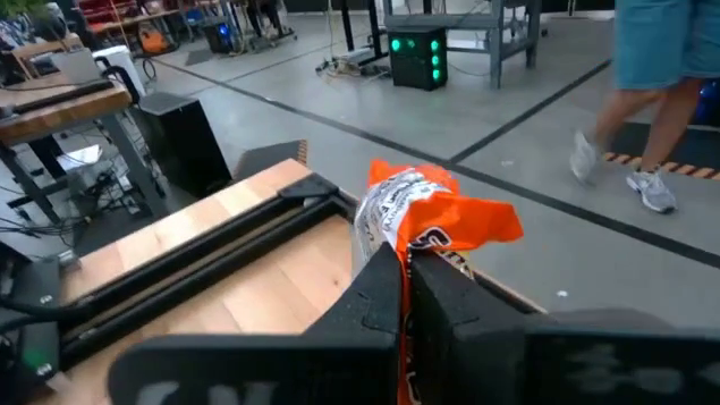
### Depth estimate for the orange packet at (434,219), please. Answer in m.
0.10 meters

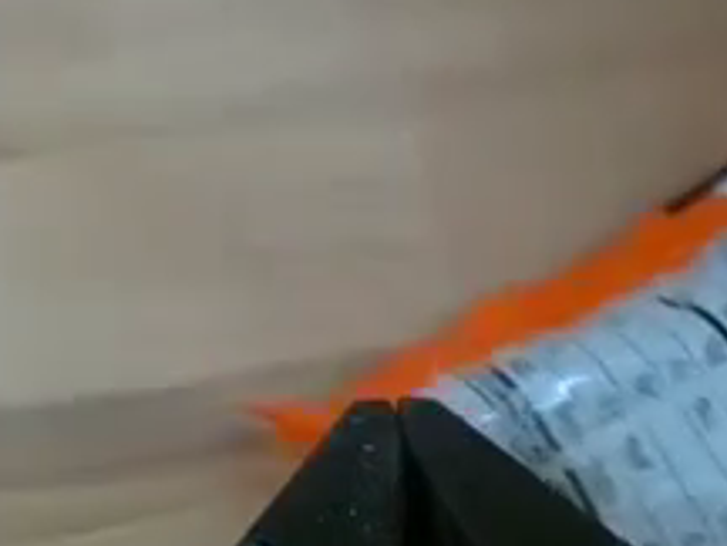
### Depth estimate for the surface at (408,119), please. Answer in m.
0.15 meters

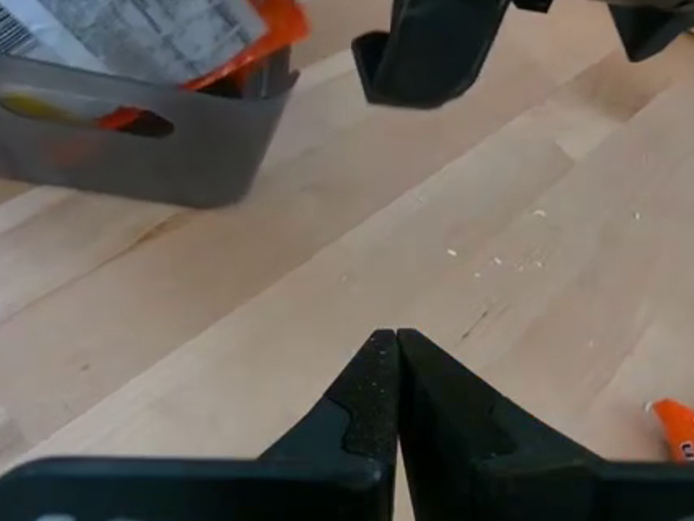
### Depth estimate for the grey bin at (126,121), please. Answer in m.
0.20 meters

